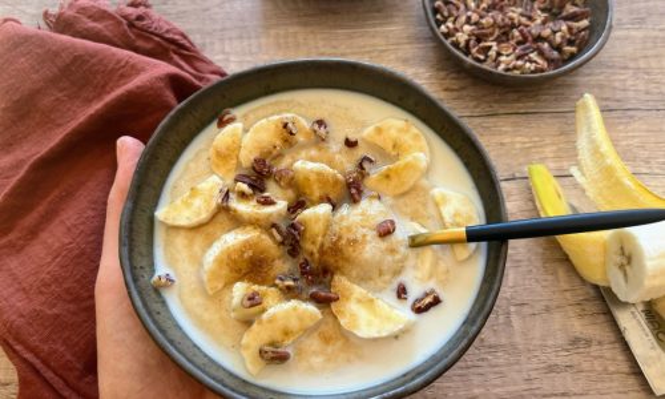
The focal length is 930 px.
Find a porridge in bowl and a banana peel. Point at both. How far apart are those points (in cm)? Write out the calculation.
Porridge in bowl: pixel (317, 241), depth ≈ 38.2 cm
Banana peel: pixel (569, 242), depth ≈ 41.6 cm
Difference in the image plane ≈ 11.2 cm
Depth difference = 41.6 − 38.2 = 3.4 cm
Distance = √(difference in the image plane² + depth difference²) = √(11.2² + 3.4²) = 11.7 cm
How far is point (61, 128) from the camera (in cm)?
43.7
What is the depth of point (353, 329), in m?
0.369
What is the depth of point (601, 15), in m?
0.479
